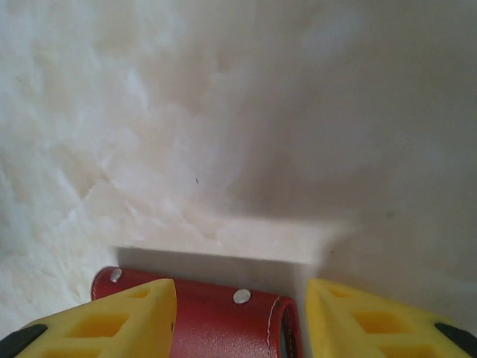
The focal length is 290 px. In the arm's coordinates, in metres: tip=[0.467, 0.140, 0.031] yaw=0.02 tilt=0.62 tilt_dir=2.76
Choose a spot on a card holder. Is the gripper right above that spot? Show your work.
Card holder: at (223, 324)
Spot straight below the gripper: (266, 269)
Gap right in the picture: about -0.009 m
Gap up in the picture: about -0.017 m
Picture right, in the arm's axes = (cos(yaw), sin(yaw)) = (cos(0.02), sin(0.02)) = (1.000, 0.020)
Picture up, in the arm's axes = (-sin(yaw), cos(yaw)) = (-0.020, 1.000)
Move = gap right * picture right + gap up * picture up = -0.009 * (1.000, 0.020) + (-0.017) * (-0.020, 1.000) = (-0.009, -0.017) m
Goal = tip + move = (0.467, 0.140) + (-0.009, -0.017) = (0.458, 0.123) m
Distance to move = sqrt((-0.009)^2 + (-0.017)^2) = 0.019 m
Lined up (within 0.02 m)? 0.019 < 0.02, so yes
